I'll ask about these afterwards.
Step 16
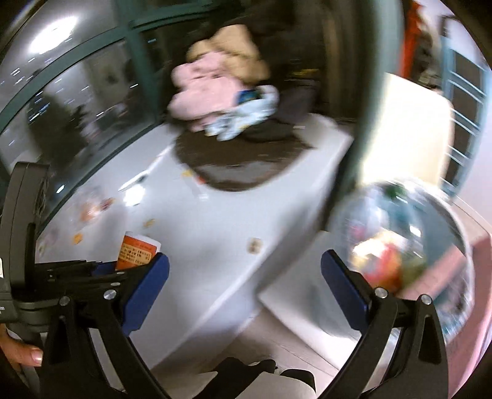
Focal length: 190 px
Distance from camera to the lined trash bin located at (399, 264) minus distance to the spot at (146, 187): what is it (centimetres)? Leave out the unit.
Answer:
-29
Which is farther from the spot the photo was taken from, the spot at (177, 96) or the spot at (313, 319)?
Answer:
spot at (177, 96)
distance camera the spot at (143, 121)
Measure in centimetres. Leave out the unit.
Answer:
75
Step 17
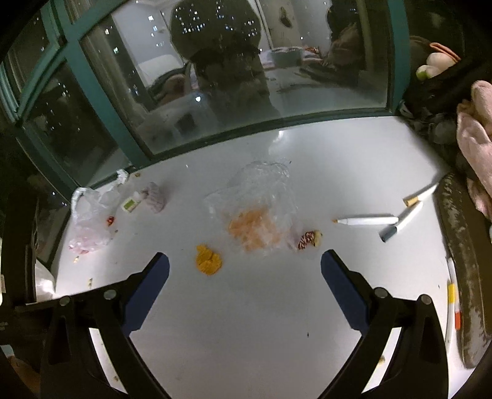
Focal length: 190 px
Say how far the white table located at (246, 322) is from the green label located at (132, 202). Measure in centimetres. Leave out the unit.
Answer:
40
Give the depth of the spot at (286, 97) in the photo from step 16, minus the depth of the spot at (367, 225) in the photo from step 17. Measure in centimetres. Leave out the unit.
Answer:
14
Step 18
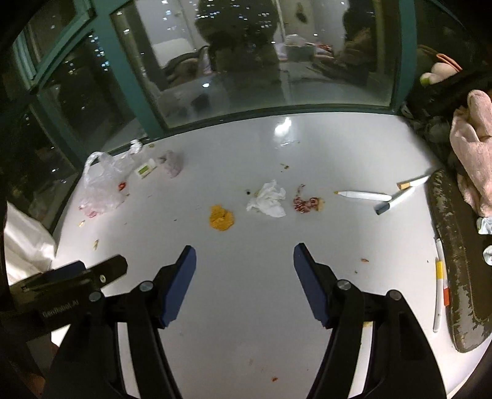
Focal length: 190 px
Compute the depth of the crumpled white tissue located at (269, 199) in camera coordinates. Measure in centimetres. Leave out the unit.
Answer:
32
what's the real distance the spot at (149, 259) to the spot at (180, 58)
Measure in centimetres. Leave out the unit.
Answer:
50
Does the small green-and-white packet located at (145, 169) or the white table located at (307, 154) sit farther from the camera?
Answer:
small green-and-white packet
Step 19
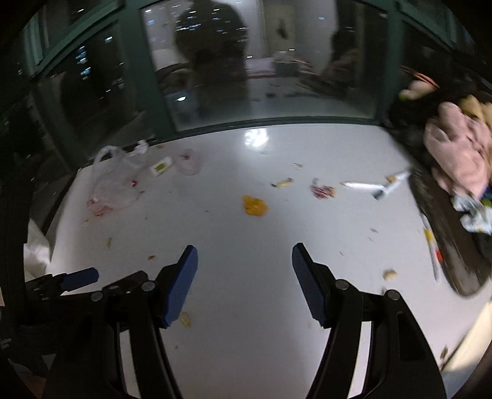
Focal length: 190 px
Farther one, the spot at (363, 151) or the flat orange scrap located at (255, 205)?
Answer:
spot at (363, 151)
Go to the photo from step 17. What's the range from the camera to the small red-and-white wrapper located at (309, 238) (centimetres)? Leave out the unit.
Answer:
27
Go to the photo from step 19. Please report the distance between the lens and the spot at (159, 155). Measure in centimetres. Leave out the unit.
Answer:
56
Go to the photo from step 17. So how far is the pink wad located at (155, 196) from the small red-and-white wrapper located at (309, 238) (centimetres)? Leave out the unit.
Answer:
32
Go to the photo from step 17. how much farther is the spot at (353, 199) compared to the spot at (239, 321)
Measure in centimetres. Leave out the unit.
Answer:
6
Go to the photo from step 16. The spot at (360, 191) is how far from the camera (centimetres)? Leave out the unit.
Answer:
23
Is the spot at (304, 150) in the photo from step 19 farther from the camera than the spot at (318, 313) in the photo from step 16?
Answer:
Yes.
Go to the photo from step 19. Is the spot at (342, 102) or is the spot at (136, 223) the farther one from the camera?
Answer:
spot at (342, 102)
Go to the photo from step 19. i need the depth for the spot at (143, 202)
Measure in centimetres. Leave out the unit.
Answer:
43
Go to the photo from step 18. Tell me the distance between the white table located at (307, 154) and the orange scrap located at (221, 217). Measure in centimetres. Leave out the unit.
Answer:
23
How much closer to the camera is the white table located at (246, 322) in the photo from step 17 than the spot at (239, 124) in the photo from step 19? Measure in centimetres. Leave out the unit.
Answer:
37
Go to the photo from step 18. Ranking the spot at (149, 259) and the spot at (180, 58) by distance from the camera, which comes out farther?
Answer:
spot at (180, 58)
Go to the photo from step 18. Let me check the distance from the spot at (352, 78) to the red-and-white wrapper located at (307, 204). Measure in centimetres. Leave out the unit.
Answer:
42
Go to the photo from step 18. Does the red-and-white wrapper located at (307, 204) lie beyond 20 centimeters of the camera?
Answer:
Yes.
